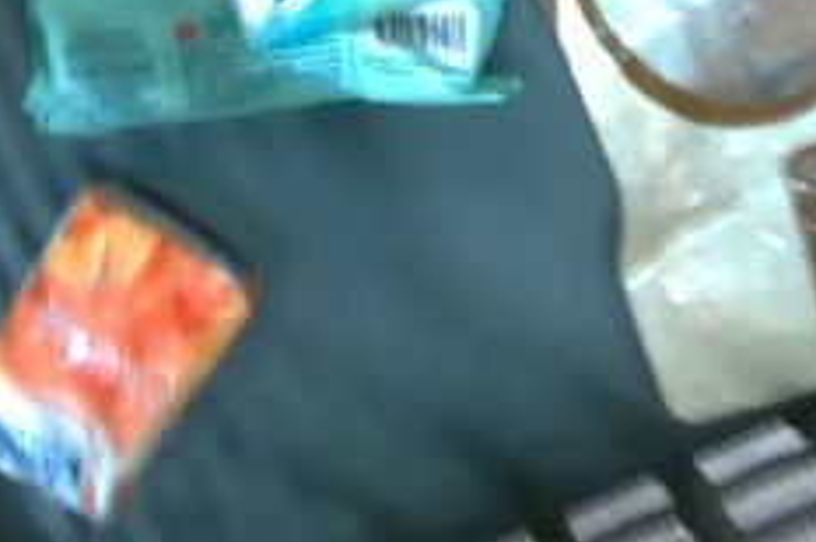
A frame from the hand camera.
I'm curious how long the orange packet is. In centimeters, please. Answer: approx. 7.5cm
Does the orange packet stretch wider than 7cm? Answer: nope
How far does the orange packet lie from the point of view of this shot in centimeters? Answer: approx. 28.9cm
